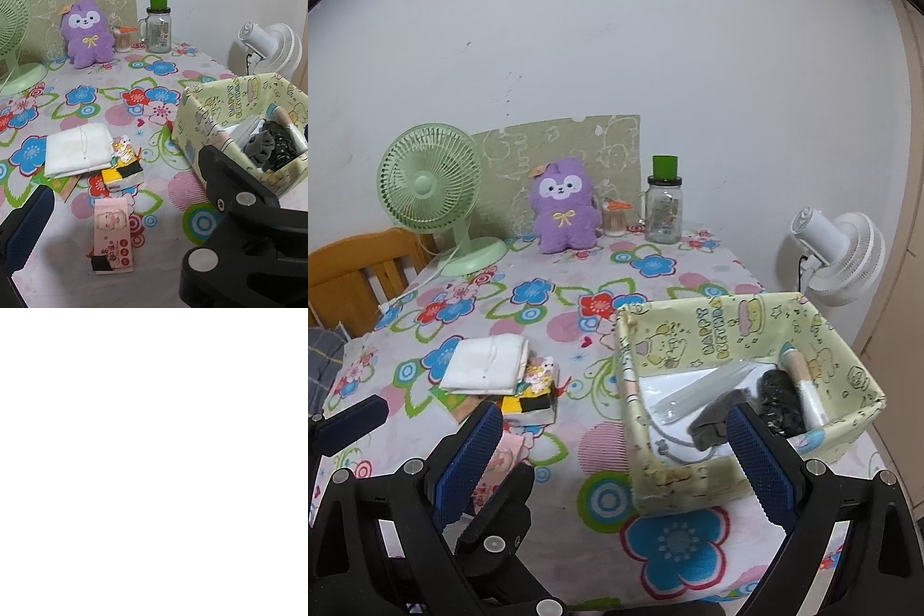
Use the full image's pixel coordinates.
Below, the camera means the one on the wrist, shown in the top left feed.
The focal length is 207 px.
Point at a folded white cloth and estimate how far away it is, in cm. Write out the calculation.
Position in the image: (77, 150)
Endpoints: (45, 157), (113, 142)
Span in pixels = √((113 − 45)² + (157 − 142)²) = 70 px
Real span ≈ 9.2 cm
Depth = focal length × real span / span in pixels = 207 × 9.2 / 70 = 27.2 cm
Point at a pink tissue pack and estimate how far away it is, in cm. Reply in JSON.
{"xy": [113, 233], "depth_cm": 20.6}
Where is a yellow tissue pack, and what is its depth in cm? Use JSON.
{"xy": [123, 173], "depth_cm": 25.1}
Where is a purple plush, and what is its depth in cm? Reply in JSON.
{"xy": [87, 34], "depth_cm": 52.3}
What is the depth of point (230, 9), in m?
0.70
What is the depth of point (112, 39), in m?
0.57
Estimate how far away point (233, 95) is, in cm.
27.4
